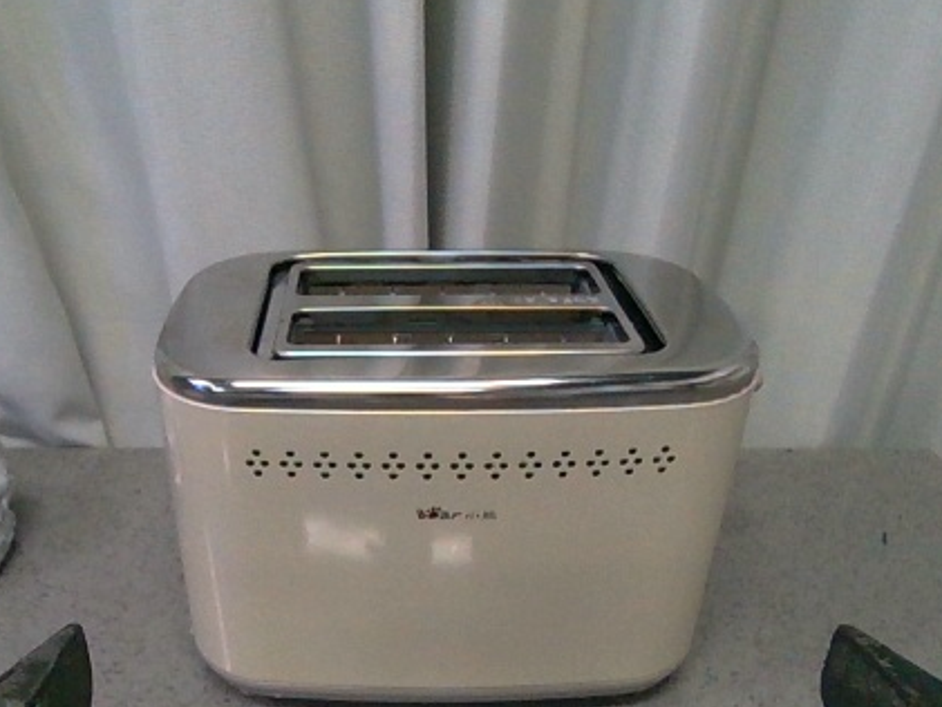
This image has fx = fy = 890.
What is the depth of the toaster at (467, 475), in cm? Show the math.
Real span ≈ 23.3 cm
Edge pixels: (171, 475), (730, 475)
Span in the image = 730 - 171 = 559 px
Depth = focal length * real span / span in the image = 890 * 23.3 / 559 = 37.1 cm
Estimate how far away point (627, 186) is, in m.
0.571
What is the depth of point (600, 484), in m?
0.356
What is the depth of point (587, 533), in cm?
36.8
